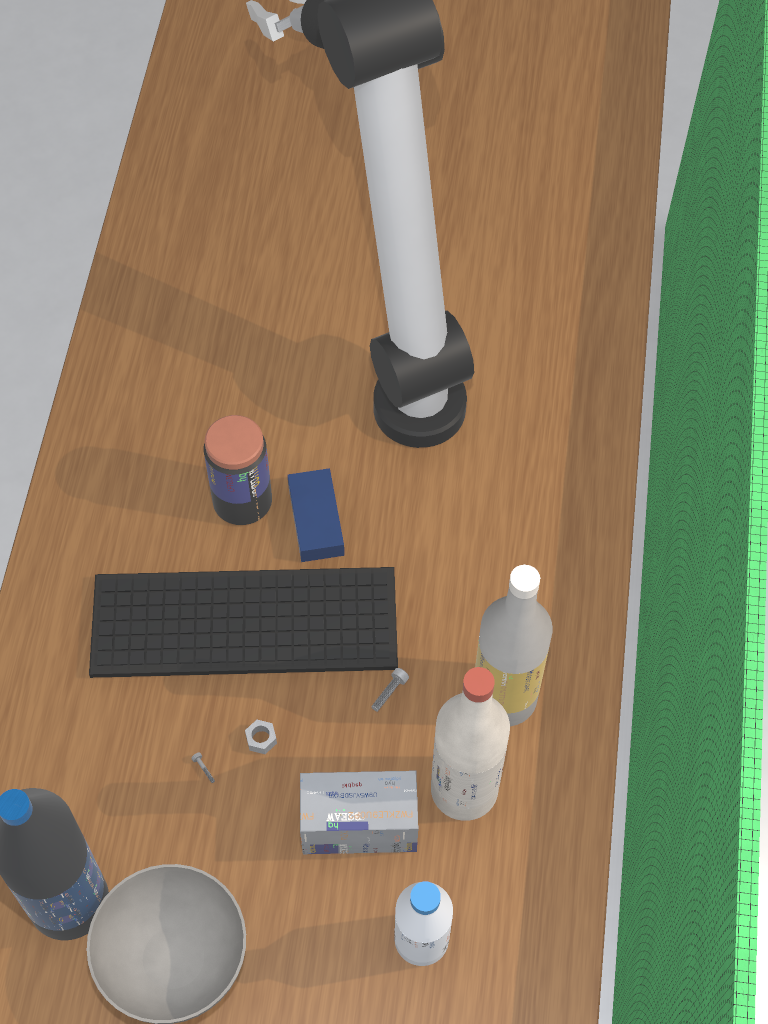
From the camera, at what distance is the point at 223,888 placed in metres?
1.715

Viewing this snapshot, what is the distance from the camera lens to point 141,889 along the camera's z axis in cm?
174.4

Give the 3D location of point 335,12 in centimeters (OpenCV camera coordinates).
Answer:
(-4.8, -49.3, 161.8)

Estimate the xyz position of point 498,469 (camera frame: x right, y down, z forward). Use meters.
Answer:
(0.143, -0.053, 2.047)

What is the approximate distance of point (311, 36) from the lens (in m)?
1.863

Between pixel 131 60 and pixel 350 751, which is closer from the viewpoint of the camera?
pixel 350 751

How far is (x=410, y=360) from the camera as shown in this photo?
1.942 meters

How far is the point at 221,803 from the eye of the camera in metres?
1.833

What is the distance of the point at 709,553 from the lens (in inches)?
80.84

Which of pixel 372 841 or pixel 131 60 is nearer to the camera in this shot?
pixel 372 841

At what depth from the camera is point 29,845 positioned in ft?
5.036

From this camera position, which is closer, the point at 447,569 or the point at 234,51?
the point at 447,569

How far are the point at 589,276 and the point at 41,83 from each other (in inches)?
66.88

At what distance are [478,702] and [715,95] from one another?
1.415 metres

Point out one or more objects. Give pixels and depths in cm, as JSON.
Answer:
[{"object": "jar", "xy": [238, 470], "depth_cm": 189.3}, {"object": "bolt", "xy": [396, 680], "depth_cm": 189.2}]

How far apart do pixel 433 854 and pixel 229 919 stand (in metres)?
0.236

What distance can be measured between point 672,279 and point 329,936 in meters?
1.609

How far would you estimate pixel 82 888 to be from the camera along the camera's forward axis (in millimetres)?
1659
